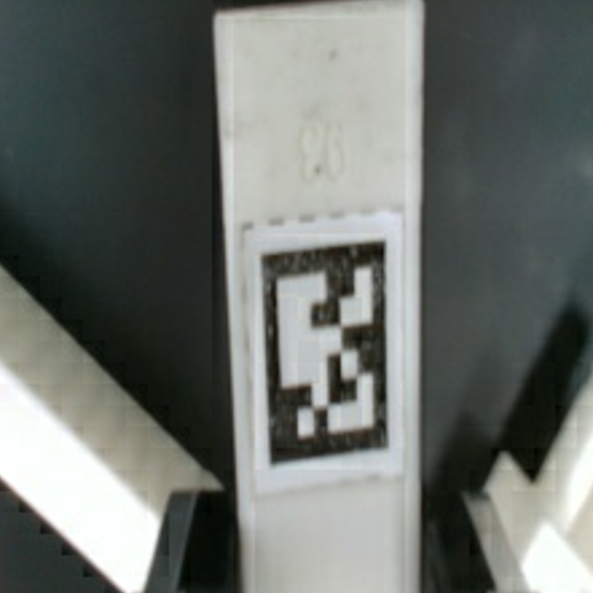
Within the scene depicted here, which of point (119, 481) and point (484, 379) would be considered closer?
point (119, 481)

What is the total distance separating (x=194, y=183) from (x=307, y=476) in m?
0.099

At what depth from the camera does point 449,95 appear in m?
0.155

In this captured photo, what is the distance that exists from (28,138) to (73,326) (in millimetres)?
41

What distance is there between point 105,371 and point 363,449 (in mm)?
123

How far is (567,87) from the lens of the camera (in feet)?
0.511

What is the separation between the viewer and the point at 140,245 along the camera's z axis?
159 millimetres

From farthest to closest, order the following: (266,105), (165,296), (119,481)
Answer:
(165,296) > (119,481) > (266,105)

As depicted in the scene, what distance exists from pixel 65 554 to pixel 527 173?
0.199 m

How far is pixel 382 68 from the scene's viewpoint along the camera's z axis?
0.070 meters

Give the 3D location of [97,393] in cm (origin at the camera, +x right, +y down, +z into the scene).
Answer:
(-7.0, 1.9, 15.2)

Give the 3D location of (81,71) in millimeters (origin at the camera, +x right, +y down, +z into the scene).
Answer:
(-75, -44, 149)

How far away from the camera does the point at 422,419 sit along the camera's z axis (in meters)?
0.172

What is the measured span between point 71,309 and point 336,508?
126mm

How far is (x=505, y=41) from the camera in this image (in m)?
0.153

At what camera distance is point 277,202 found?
0.232ft

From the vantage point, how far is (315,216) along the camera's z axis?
71mm

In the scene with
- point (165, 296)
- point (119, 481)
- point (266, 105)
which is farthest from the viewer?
point (165, 296)

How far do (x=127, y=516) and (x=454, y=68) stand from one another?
0.471 feet

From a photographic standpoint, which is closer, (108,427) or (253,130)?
(253,130)

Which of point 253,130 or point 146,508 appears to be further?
point 146,508

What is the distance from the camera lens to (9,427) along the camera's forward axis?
0.136 meters

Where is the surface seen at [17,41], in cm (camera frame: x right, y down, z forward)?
(-9.6, -4.9, 14.7)
